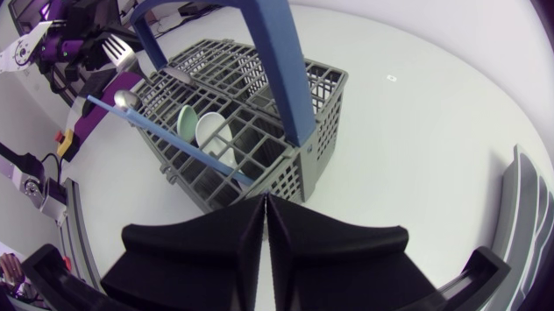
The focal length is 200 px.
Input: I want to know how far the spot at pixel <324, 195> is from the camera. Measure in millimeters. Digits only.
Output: 221
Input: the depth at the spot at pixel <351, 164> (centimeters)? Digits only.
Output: 23.5
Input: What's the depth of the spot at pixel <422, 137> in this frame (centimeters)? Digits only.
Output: 23.2
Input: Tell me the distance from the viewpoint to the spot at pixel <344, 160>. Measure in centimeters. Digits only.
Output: 23.9
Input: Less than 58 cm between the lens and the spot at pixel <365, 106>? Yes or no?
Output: yes
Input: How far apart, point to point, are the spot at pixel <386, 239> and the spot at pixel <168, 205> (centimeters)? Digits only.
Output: 27.7
